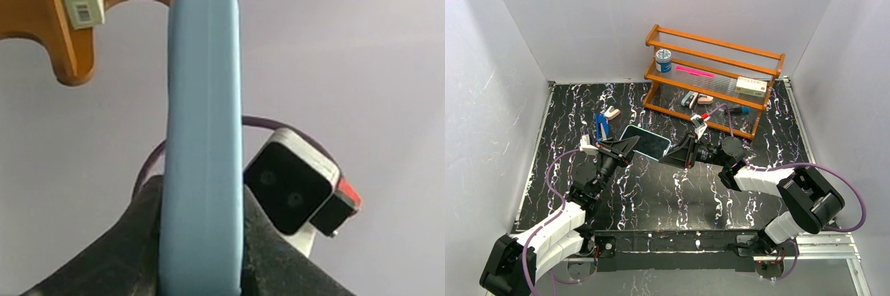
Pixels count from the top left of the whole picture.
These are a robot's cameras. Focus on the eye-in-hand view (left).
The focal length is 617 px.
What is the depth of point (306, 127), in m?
0.859
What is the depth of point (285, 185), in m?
0.315
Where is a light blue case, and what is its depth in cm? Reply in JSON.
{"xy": [201, 131], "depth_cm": 10.4}
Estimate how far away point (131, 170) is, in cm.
83.8
